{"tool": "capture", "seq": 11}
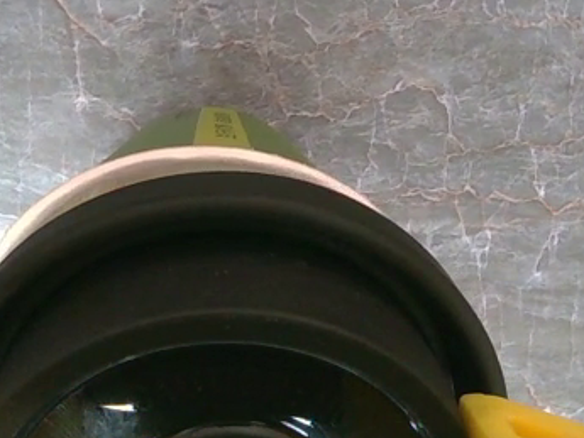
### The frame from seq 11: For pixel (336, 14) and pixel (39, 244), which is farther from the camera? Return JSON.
{"estimate": "pixel (336, 14)"}

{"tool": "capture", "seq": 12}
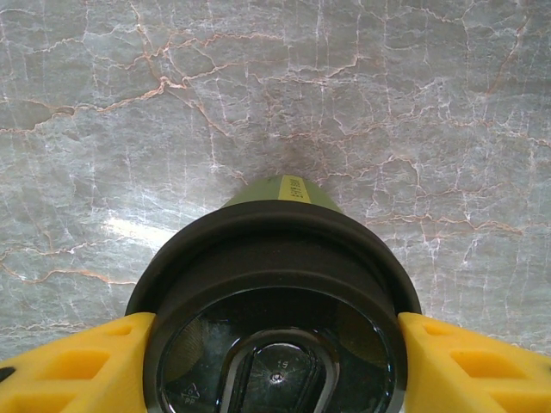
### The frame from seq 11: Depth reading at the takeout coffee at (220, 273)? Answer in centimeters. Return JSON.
{"estimate_cm": 8.3}

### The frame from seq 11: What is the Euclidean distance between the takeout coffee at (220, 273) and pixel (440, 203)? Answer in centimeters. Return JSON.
{"estimate_cm": 16.3}

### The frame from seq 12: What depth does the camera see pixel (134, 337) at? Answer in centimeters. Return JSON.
{"estimate_cm": 7.7}

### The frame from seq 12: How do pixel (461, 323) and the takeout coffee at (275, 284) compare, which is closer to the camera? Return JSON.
{"estimate": "takeout coffee at (275, 284)"}

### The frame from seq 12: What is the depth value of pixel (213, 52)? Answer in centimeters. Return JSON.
{"estimate_cm": 18.0}

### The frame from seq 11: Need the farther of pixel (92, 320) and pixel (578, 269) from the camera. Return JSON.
{"estimate": "pixel (578, 269)"}

